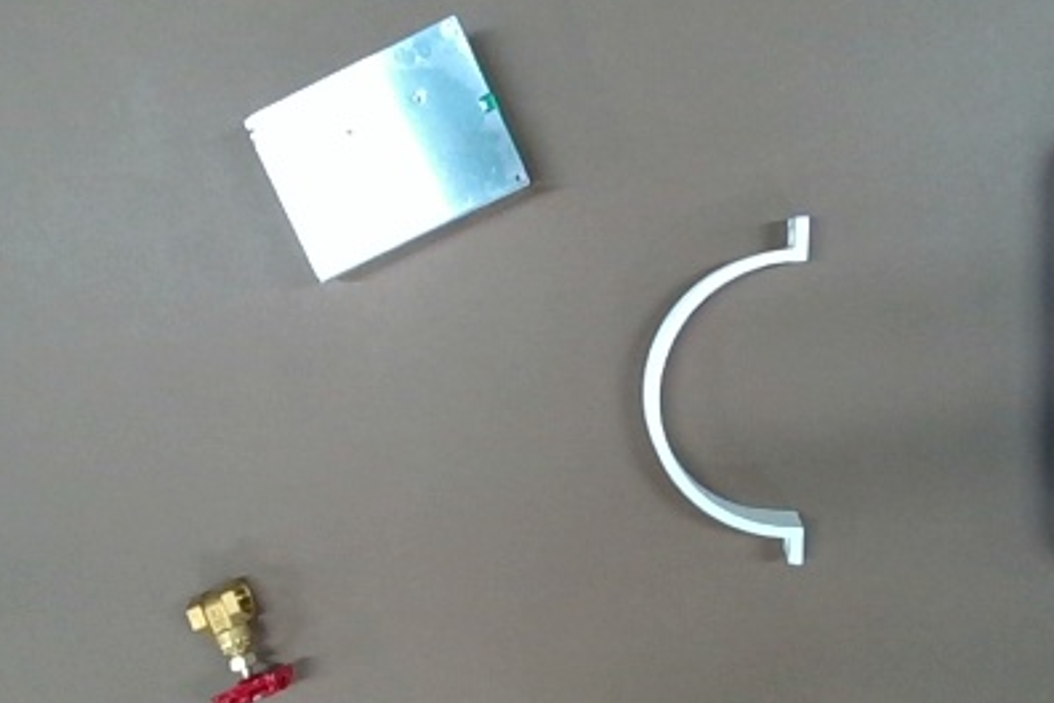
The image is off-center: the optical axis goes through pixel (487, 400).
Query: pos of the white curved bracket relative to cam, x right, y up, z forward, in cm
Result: (16.9, -7.2, 60.0)
